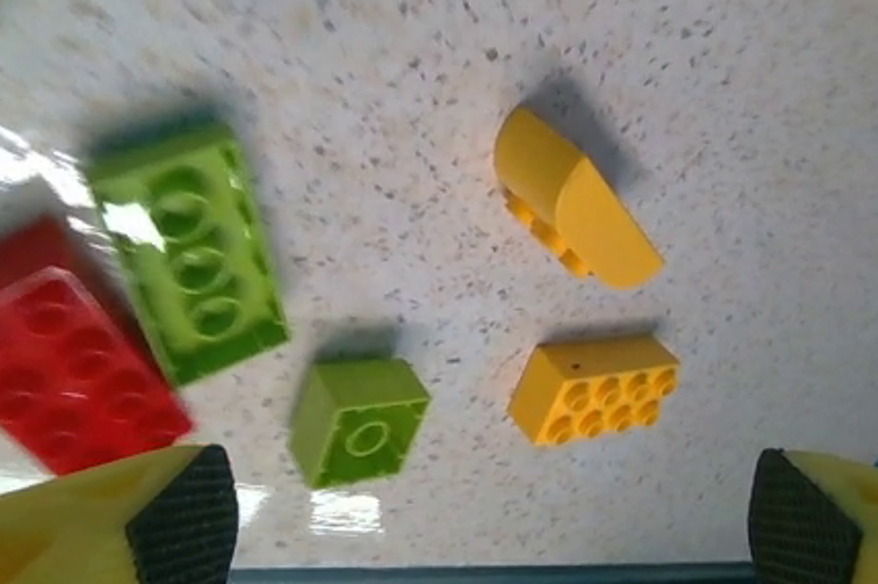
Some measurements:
As a shutter curtain closes across the frame starting from the left, which is hidden last, the small green brick at x=358, y=418 or the yellow brick at x=595, y=387? the yellow brick
If this shot were printed on clear film and looked at from the front, would the small green brick at x=358, y=418 appear on the left or right of the yellow brick at x=595, y=387? left
